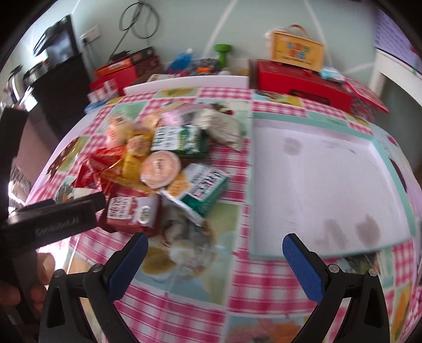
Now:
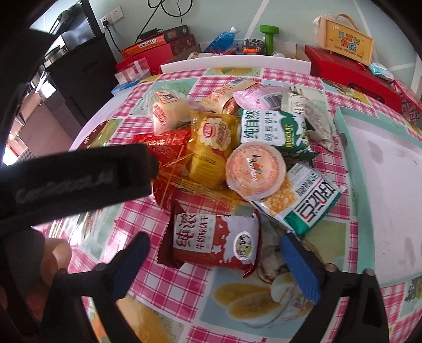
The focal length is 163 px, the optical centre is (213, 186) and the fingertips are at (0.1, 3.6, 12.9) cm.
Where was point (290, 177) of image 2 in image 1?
[184, 172]
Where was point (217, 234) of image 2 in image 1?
[131, 208]
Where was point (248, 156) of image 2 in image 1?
[154, 159]
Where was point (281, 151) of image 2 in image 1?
[178, 154]
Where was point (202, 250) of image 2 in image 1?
[121, 218]
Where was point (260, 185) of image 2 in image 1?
[161, 178]
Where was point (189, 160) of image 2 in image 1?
[121, 164]
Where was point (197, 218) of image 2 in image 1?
[122, 199]
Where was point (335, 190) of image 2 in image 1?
[224, 176]
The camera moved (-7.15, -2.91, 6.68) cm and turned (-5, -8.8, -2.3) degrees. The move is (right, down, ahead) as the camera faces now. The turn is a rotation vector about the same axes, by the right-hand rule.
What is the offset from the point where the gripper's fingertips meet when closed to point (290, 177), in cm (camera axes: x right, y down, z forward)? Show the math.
Same point in image 1: (184, 172)
Lens distortion: too large to triangulate
Depth by eye ≈ 12.6 cm
Right of the camera ≈ 6.4 cm
Down from the camera ≈ -0.7 cm
Offset = (right, down, depth) - fingertips = (6.4, -0.7, 12.6) - (0.1, 3.6, 12.9) = (6.3, -4.3, -0.3) cm
Between the fingers? no
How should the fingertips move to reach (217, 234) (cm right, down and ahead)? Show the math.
Same point in image 1: (131, 208)
Lens distortion: too large to triangulate
Depth by eye ≈ 11.7 cm
Right of the camera ≈ 0.2 cm
Down from the camera ≈ 3.6 cm
Offset = (right, down, depth) - fingertips = (0.2, 3.6, 11.7) - (0.1, 3.6, 12.9) = (0.1, 0.0, -1.2) cm
Between the fingers? yes
